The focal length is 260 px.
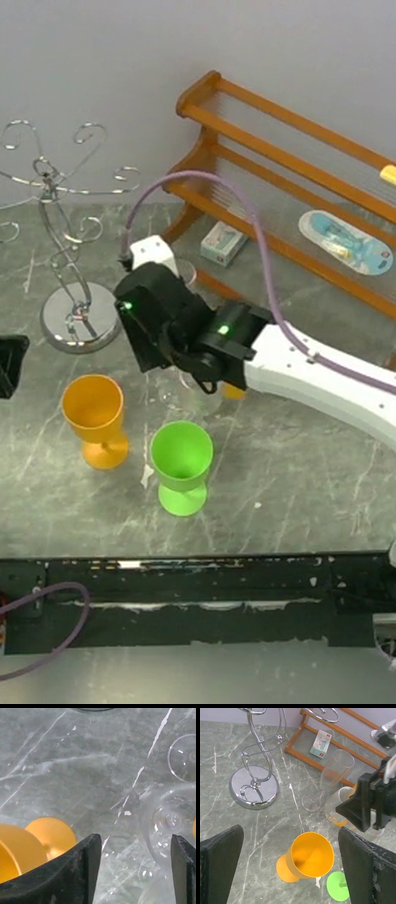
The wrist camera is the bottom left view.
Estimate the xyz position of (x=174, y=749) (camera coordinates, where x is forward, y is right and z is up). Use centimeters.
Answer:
(32.4, 9.9, 7.4)

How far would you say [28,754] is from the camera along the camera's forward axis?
35.2 cm

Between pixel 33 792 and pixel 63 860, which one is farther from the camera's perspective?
pixel 33 792

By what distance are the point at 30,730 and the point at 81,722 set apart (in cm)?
6.6

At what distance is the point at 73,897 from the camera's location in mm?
96

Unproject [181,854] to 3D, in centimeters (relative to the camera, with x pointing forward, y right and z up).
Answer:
(10.2, 3.5, -2.0)

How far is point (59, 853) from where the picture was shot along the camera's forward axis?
34.3cm

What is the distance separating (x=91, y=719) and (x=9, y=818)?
16.5cm

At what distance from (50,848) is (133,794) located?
0.13m

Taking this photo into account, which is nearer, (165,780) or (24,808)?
(165,780)

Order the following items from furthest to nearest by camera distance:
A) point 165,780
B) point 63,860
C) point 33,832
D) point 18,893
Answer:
1. point 33,832
2. point 165,780
3. point 63,860
4. point 18,893

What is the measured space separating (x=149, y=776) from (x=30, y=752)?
0.16 meters

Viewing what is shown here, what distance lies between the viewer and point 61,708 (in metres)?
0.34

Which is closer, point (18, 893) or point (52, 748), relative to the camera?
point (18, 893)

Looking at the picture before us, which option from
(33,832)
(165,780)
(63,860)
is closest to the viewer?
(63,860)

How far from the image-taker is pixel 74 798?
344 millimetres

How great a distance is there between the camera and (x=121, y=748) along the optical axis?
33.4 centimetres

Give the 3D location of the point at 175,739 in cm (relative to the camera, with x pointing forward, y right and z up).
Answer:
(32.3, 10.0, 8.6)

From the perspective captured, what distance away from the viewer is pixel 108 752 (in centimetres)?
33.7

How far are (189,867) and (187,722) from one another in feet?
0.92

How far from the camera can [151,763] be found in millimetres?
328

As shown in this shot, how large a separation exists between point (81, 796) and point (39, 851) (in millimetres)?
140

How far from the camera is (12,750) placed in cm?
35.5
